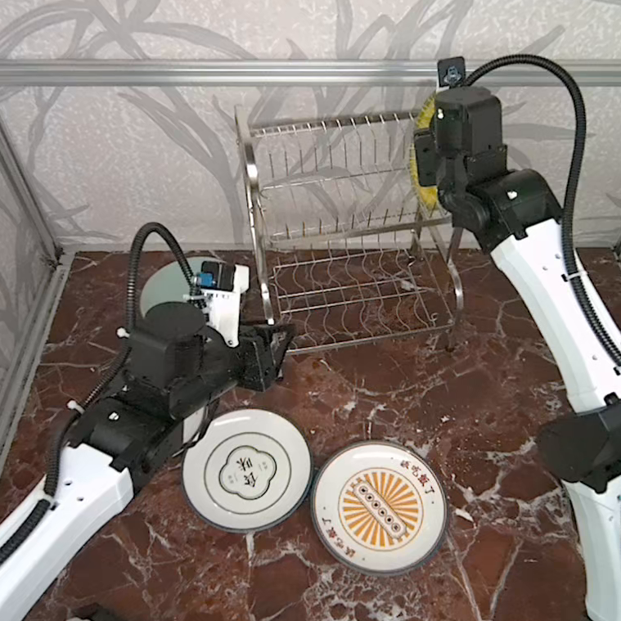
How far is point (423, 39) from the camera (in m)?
0.951
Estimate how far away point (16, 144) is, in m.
1.077
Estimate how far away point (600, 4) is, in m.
0.917
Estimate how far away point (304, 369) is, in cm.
105.9
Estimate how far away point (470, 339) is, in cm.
109.9
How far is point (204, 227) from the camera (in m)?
1.254
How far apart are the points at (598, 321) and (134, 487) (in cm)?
45.1
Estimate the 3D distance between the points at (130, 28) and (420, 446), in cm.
79.5
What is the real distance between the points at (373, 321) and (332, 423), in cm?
23.0
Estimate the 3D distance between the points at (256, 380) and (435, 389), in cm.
45.8
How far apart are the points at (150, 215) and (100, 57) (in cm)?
33.4
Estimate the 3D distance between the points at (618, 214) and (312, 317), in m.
0.674
